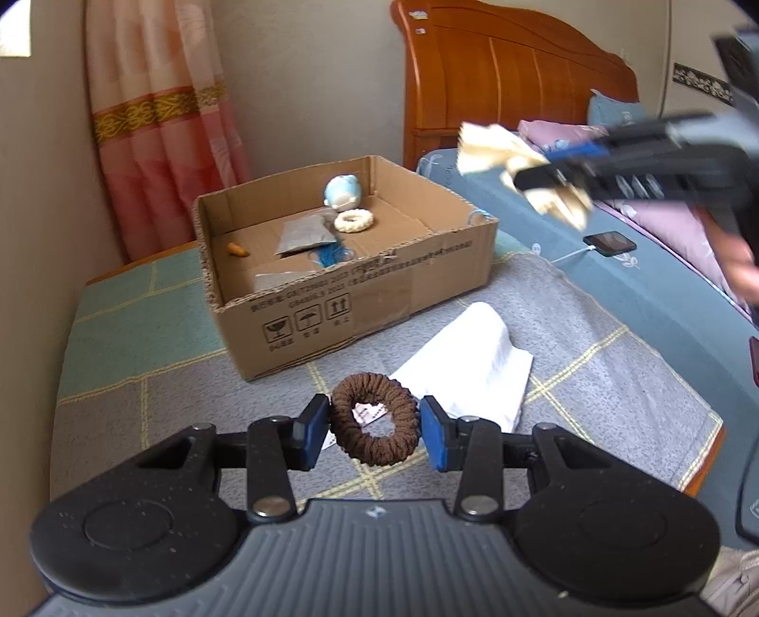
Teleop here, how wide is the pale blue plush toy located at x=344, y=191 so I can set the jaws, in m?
I'd estimate 0.051m.
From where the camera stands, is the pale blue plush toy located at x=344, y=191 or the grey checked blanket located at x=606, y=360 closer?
the grey checked blanket
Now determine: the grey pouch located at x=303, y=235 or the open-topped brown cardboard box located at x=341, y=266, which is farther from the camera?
The grey pouch is deeper.
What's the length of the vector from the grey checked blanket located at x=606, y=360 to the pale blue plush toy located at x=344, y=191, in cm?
It comes to 35.9cm.
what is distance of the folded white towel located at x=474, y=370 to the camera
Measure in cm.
That's 25.5cm.
